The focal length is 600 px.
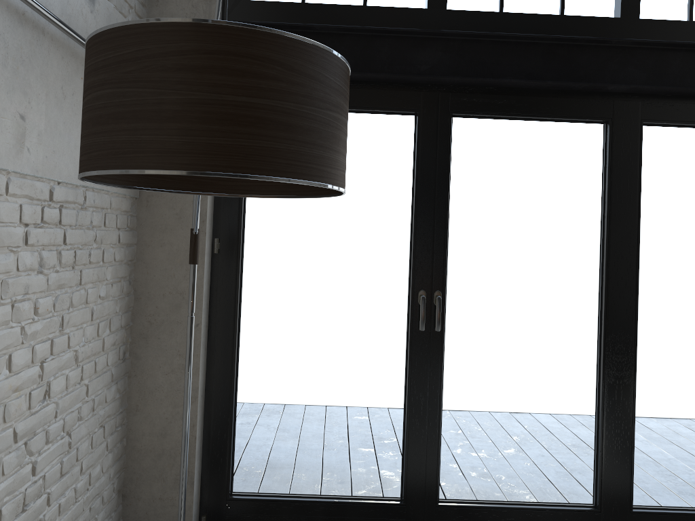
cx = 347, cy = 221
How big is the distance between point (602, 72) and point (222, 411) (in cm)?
262

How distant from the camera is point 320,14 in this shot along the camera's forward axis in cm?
312

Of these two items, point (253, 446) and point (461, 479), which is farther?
point (253, 446)

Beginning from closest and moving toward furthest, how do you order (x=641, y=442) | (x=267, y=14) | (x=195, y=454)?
(x=195, y=454)
(x=267, y=14)
(x=641, y=442)

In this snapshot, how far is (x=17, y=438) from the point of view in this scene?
1.90 meters

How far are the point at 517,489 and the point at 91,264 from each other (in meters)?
2.99

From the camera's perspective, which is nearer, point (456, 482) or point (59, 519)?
point (59, 519)

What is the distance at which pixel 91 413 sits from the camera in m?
2.49

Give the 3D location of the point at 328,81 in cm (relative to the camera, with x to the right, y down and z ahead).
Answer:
(-4, -27, 117)

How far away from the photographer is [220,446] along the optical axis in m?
3.06

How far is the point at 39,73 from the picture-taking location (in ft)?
6.37

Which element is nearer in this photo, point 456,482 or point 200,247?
point 200,247

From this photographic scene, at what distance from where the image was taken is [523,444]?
4.75 metres

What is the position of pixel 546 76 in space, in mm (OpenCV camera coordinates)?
(1031, -752, 3109)

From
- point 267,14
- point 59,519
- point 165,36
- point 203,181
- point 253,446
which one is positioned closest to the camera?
point 165,36

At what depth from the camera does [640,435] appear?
5.08m

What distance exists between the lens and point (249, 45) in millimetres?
1055

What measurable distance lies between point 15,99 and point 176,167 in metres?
1.08

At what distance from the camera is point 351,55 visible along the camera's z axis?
3093 mm

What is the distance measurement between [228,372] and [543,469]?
2.50 metres

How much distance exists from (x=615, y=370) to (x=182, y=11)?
2.86 metres

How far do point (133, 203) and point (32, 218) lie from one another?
0.98 m

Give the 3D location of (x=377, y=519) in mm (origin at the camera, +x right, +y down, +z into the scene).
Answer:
(151, 1522, 3068)
